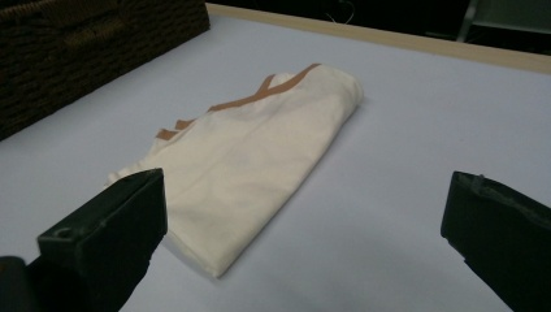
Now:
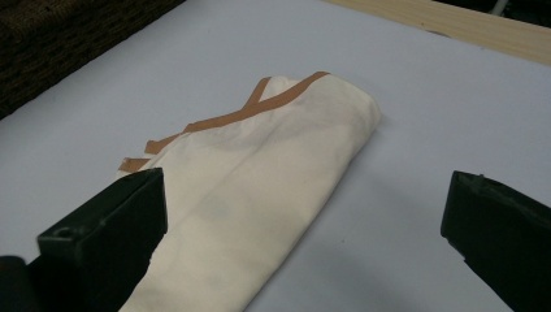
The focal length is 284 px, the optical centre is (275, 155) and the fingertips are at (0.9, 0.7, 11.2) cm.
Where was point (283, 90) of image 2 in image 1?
[286, 80]
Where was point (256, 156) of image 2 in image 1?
[269, 122]
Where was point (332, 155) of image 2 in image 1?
[328, 115]
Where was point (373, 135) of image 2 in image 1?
[357, 109]
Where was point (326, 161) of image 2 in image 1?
[324, 120]
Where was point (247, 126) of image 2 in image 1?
[260, 104]
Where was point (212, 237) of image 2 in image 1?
[237, 176]
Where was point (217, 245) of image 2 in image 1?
[242, 181]
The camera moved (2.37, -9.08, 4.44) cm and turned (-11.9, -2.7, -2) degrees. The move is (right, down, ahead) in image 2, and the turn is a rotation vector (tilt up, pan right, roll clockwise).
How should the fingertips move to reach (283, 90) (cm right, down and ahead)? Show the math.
Same point in image 1: (286, 80)
Lens distortion: small
Without the rotation = (286, 80) rotated by (11.9, 2.7, 2) degrees = (305, 13)
Shift in y = 13 - 90 = -77 px
Pixels from centre = 13 - 155 = -142 px
Depth = (focal length * move down - pixels from centre * move ahead) / shift = (284 * (-9.08) - (-142) * 4.44) / (-77) = (-2578.72 - (-630.48)) / (-77) = -1948.24 / (-77) = 25.3 cm
Right of the camera = (x - centre x) * depth / focal length = (283 - 275) * 25.3 / 284 = 0.7 cm
Down from the camera = (y - centre y) * depth / focal length = (90 - 155) * 25.3 / 284 = -5.8 cm
Offset = (right, down, depth) - fingertips = (0.7, -5.8, 25.3) - (0.9, 0.7, 11.2) = (-0.2, -6.5, 14.1) cm
Between the fingers? no
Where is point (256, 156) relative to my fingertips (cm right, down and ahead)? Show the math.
Same point in image 1: (269, 122)
Lens distortion: small
Without the rotation = (269, 122) rotated by (11.9, 2.7, 2) degrees = (285, 60)
Shift in y = 60 - 156 = -96 px
Pixels from centre = 60 - 155 = -95 px
Depth = (focal length * move down - pixels from centre * move ahead) / shift = (284 * (-9.08) - (-95) * 4.44) / (-96) = (-2578.72 - (-421.8)) / (-96) = -2156.92 / (-96) = 22.5 cm
Right of the camera = (x - centre x) * depth / focal length = (256 - 275) * 22.5 / 284 = -1.5 cm
Down from the camera = (y - centre y) * depth / focal length = (156 - 155) * 22.5 / 284 = 0.1 cm
Offset = (right, down, depth) - fingertips = (-1.5, 0.1, 22.5) - (0.9, 0.7, 11.2) = (-2.4, -0.6, 11.3) cm
Between the fingers? no
